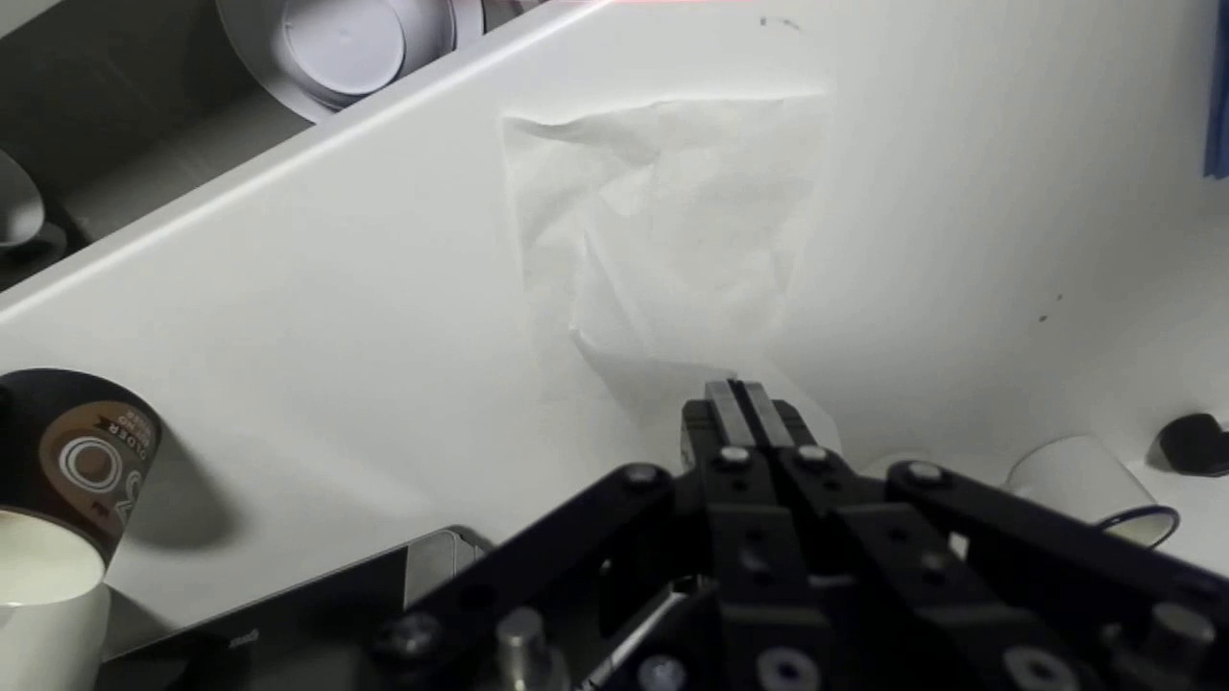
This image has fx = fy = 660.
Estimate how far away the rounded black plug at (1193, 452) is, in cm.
55.9
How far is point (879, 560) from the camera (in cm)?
9.0
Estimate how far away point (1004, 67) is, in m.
0.32
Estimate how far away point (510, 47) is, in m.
0.27
